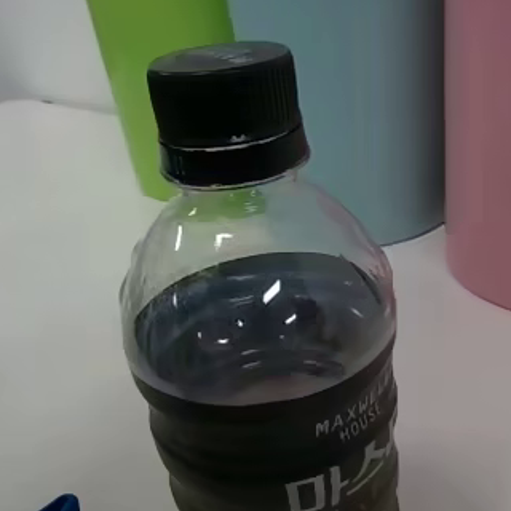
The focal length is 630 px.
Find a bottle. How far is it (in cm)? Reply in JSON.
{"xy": [261, 344], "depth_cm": 13.4}
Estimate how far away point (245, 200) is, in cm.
13.2
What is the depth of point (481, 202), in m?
0.334
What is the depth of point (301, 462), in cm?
14.6
